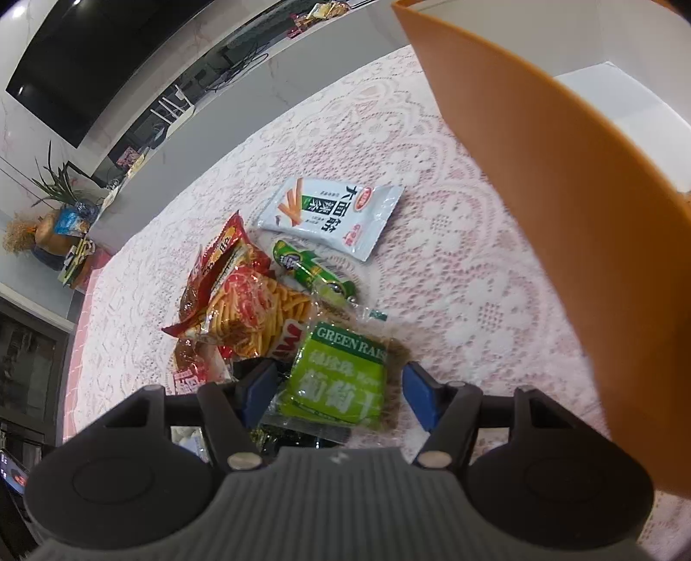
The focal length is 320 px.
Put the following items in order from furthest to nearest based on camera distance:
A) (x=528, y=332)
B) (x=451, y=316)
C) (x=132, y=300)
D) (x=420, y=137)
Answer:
(x=132, y=300) > (x=420, y=137) > (x=451, y=316) > (x=528, y=332)

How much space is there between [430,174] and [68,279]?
2.20 metres

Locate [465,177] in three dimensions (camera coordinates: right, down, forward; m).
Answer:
(0.087, -0.079, 0.204)

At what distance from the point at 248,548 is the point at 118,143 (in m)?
2.07

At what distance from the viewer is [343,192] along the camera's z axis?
242 millimetres

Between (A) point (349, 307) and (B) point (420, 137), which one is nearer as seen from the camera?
(A) point (349, 307)

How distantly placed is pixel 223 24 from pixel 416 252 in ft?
5.19

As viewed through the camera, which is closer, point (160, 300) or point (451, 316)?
point (451, 316)

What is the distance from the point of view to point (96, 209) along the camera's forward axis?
1513mm

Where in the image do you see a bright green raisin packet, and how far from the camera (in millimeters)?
[341,379], 146 millimeters

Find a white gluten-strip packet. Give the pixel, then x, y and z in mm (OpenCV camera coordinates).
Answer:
(332,216), at (-6, -56, 238)

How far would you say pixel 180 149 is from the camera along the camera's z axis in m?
1.30

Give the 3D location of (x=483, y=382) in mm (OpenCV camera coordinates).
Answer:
(71, 45, 146)

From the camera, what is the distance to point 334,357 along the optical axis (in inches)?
5.91

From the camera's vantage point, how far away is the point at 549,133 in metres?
0.08

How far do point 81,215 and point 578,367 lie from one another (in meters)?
2.24

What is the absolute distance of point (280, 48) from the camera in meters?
1.06

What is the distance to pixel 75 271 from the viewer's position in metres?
1.50

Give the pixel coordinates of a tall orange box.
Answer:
(561, 224)

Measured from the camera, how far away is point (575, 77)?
0.18 metres
